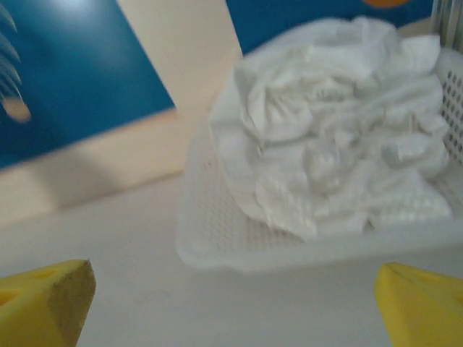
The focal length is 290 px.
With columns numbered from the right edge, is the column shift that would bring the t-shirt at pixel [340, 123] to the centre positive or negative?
positive
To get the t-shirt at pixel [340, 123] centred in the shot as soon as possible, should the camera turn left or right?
right
